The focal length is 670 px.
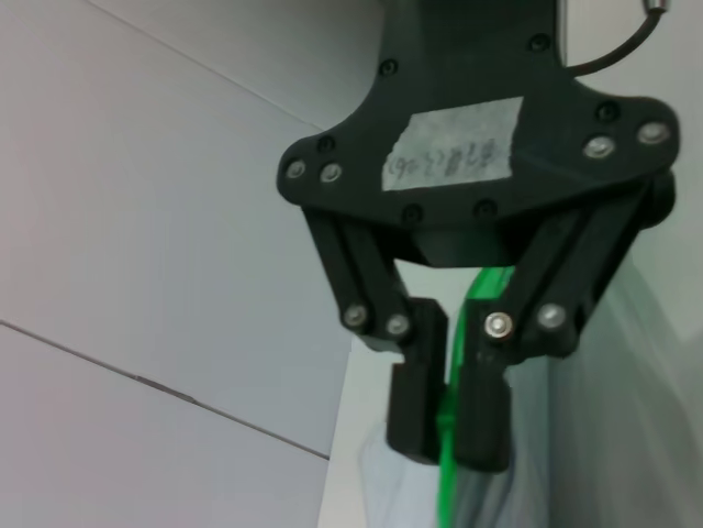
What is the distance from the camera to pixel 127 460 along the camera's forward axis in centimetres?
47.9

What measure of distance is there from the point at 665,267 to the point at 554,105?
6.85 inches

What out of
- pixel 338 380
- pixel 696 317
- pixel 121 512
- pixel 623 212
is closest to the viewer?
pixel 623 212

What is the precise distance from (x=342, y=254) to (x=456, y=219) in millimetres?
30

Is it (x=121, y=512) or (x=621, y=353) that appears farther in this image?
(x=121, y=512)

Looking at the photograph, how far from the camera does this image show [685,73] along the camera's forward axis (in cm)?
33.0

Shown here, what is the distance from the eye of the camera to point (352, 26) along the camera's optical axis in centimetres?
94.2

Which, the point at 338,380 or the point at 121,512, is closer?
the point at 121,512

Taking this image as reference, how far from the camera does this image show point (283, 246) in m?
0.666

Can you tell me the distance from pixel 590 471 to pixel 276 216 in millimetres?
463

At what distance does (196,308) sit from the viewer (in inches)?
22.58

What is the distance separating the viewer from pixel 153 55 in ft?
2.298

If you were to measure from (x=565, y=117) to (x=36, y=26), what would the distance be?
630mm

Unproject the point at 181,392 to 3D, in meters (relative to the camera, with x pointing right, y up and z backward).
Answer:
(-0.127, -0.098, -0.526)

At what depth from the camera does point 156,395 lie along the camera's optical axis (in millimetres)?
515

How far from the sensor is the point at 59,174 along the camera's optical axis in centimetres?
57.1

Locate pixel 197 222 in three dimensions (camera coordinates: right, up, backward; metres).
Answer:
(-0.137, 0.041, -0.622)

